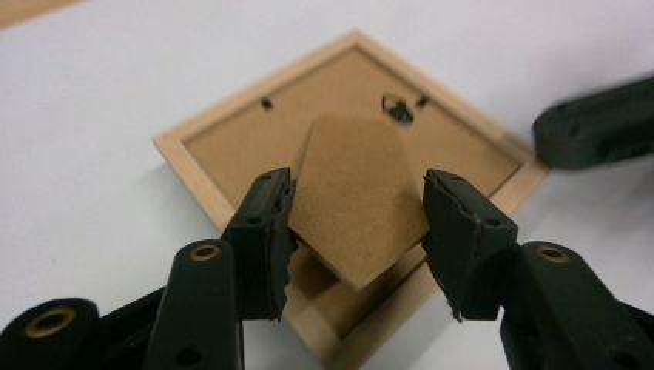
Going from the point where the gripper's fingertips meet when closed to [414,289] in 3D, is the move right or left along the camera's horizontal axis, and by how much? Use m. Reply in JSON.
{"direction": "right", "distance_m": 0.019}

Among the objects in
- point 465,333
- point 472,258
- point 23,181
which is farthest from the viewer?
point 23,181

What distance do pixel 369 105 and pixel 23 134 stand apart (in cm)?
19.0

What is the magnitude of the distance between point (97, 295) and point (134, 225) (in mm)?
32

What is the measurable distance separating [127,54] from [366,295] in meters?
0.219

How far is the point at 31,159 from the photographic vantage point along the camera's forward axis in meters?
0.175

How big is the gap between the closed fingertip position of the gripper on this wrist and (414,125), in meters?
0.059

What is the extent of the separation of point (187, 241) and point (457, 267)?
0.120 meters

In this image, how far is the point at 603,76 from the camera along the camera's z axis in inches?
8.26

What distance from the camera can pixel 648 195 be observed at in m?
0.165

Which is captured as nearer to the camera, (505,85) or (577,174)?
(577,174)

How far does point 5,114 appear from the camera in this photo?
19.2cm

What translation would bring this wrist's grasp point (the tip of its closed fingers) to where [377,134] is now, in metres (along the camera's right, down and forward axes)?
(0.009, -0.026, 0.012)

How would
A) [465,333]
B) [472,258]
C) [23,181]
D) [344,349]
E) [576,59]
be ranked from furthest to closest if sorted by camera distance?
[576,59]
[23,181]
[465,333]
[344,349]
[472,258]

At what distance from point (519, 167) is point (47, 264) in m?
0.207

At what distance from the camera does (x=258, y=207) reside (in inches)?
3.00

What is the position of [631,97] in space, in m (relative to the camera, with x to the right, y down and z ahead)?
(0.107, -0.031, 0.117)

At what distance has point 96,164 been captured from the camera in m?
0.174

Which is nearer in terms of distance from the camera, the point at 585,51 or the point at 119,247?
the point at 119,247

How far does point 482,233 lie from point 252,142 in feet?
0.345

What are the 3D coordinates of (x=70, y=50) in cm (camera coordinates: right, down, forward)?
(-17.2, -9.1, 22.2)

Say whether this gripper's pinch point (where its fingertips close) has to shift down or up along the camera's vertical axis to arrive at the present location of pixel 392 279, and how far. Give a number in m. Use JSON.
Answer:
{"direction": "down", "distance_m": 0.025}

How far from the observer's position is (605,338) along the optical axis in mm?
46

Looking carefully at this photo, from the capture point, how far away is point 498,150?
143 mm

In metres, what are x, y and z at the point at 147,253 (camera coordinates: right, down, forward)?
(-0.080, 0.030, 0.148)

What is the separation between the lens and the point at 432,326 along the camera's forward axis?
132 millimetres

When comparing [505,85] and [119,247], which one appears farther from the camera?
[505,85]
